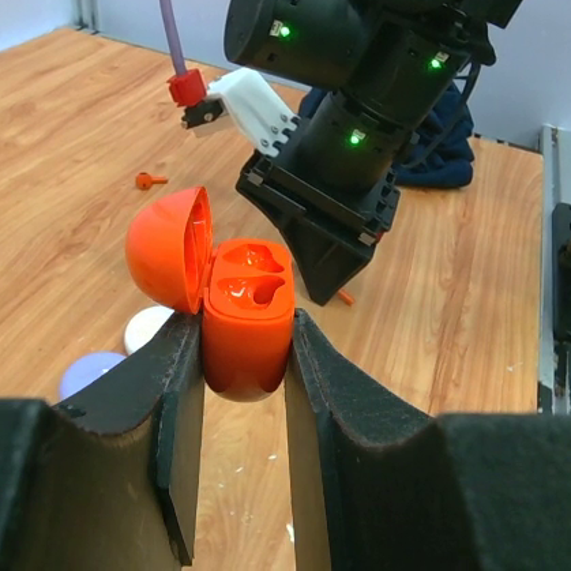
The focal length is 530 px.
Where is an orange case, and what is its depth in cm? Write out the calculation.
Position in the image: (241, 284)
Edges: (162, 198), (284, 368)
Apparent size = sqrt((284 - 162)**2 + (368 - 198)**2) = 209 px
True size ~ 4.7 cm
Depth = focal length * true size / apparent size = 530 * 4.7 / 209 = 11.9 cm
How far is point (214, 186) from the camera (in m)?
0.520
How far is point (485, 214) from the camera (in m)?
0.527
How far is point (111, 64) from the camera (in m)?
0.724
